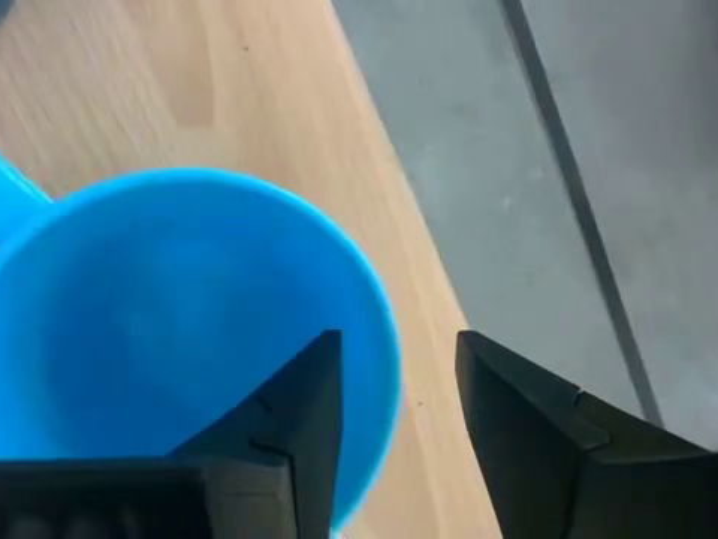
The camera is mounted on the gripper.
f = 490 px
Prompt: From the camera's point of view, is the spot at [620, 262] or the spot at [304, 160] farther away?
Response: Depth comparison of the spot at [304, 160] and the spot at [620, 262]: the farther is the spot at [620, 262].

Prompt: Tell me the distance between the camera and the spot at [506, 307].
Response: The spot at [506, 307] appears at a camera distance of 143.6 centimetres.

Prompt: Tell me if the bright blue mug at pixel [145, 330] is nearer to the camera than 27 centimetres. Write 1 for yes and 0 for no.
Response: 1

